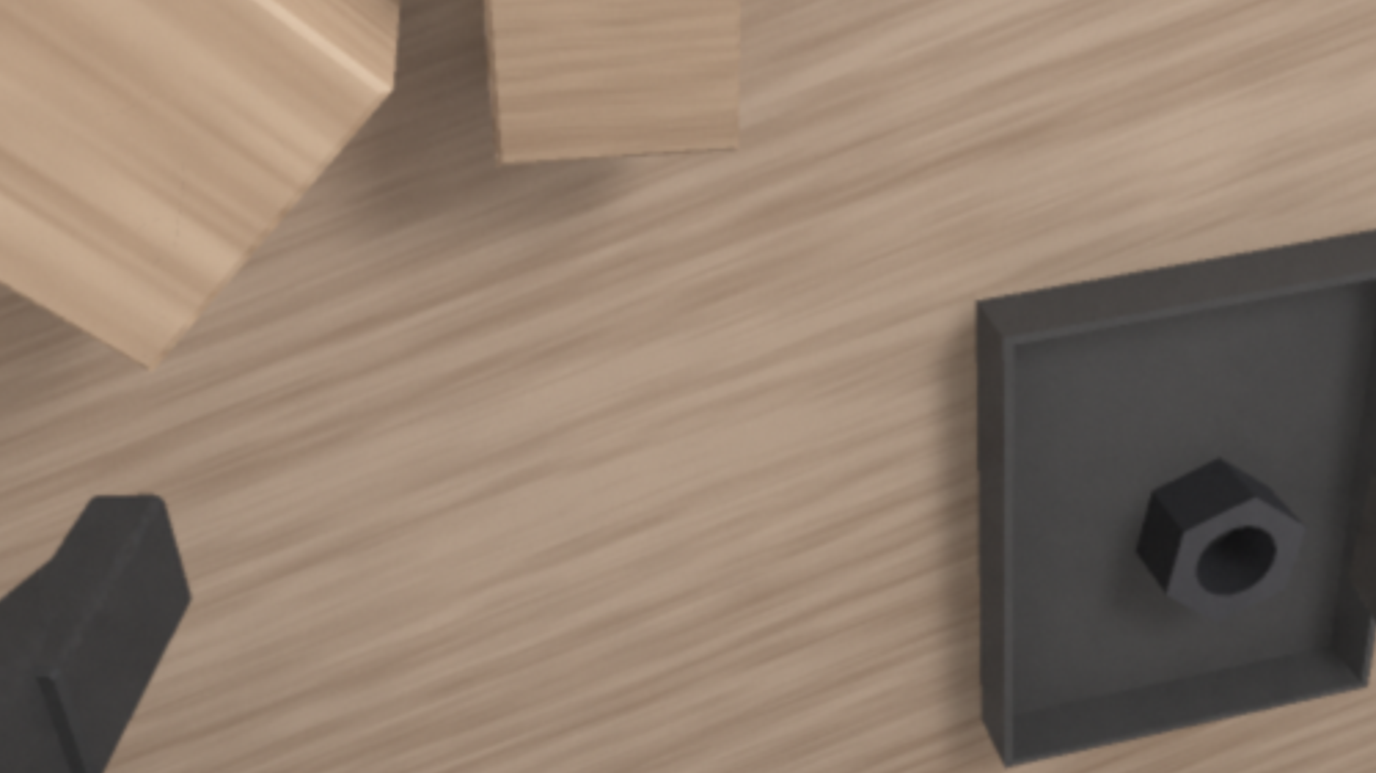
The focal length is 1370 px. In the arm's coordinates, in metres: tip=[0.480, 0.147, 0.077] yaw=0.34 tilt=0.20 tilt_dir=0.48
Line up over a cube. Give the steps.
Cube: pixel (609, 12)
Going straight down, the gripper lands at: (598, 54)
Offset right in the image ≈ 0.003 m
Offset up in the image ≈ 0.008 m
Image right, in the arm's axes = (cos(yaw), sin(yaw)) = (cos(0.34), sin(0.34)) = (0.943, 0.333)
Image up, in the arm's axes = (-sin(yaw), cos(yaw)) = (-0.333, 0.943)
Move = offset right * image right + offset up * image up = 0.003 * (0.943, 0.333) + 0.008 * (-0.333, 0.943) = (0.000, 0.009) m
Target = tip + move = (0.480, 0.147) + (0.000, 0.009) = (0.480, 0.156) m
Distance to move = sqrt(0.000^2 + 0.009^2) = 0.009 m
Lined up to begin with (within 0.02 m)? 0.009 < 0.02, so yes
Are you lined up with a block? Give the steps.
Block: pixel (111, 64)
Going straight down, the gripper lands at: (598, 54)
Offset right in the image ≈ -0.069 m
Offset up in the image ≈ 0.012 m
Image right, in the arm's axes = (cos(yaw), sin(yaw)) = (cos(0.34), sin(0.34)) = (0.943, 0.333)
Image up, in the arm's axes = (-sin(yaw), cos(yaw)) = (-0.333, 0.943)
Move = offset right * image right + offset up * image up = -0.069 * (0.943, 0.333) + 0.012 * (-0.333, 0.943) = (-0.069, -0.012) m
Target = tip + move = (0.480, 0.147) + (-0.069, -0.012) = (0.411, 0.135) m
Distance to move = sqrt((-0.069)^2 + (-0.012)^2) = 0.070 m
Lined up (within 0.02 m)? 0.070 >= 0.02, so no
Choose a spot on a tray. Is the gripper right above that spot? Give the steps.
Tray: pixel (1154, 425)
Going straight down, the gripper lands at: (598, 54)
Offset right in the image ≈ 0.128 m
Offset up in the image ≈ -0.117 m
Image right, in the arm's axes = (cos(yaw), sin(yaw)) = (cos(0.34), sin(0.34)) = (0.943, 0.333)
Image up, in the arm's axes = (-sin(yaw), cos(yaw)) = (-0.333, 0.943)
Move = offset right * image right + offset up * image up = 0.128 * (0.943, 0.333) + (-0.117) * (-0.333, 0.943) = (0.160, -0.068) m
Target = tip + move = (0.480, 0.147) + (0.160, -0.068) = (0.640, 0.079) m
Distance to move = sqrt(0.160^2 + (-0.068)^2) = 0.174 m
Lined up (within 0.02 m)? 0.174 >= 0.02, so no
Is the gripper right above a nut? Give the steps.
Nut: pixel (1228, 559)
Going straight down, the gripper lands at: (598, 54)
Offset right in the image ≈ 0.150 m
Offset up in the image ≈ -0.156 m
Image right, in the arm's axes = (cos(yaw), sin(yaw)) = (cos(0.34), sin(0.34)) = (0.943, 0.333)
Image up, in the arm's axes = (-sin(yaw), cos(yaw)) = (-0.333, 0.943)
Move = offset right * image right + offset up * image up = 0.150 * (0.943, 0.333) + (-0.156) * (-0.333, 0.943) = (0.193, -0.097) m
Target = tip + move = (0.480, 0.147) + (0.193, -0.097) = (0.673, 0.050) m
Distance to move = sqrt(0.193^2 + (-0.097)^2) = 0.216 m
Lined up (within 0.02 m)? 0.216 >= 0.02, so no
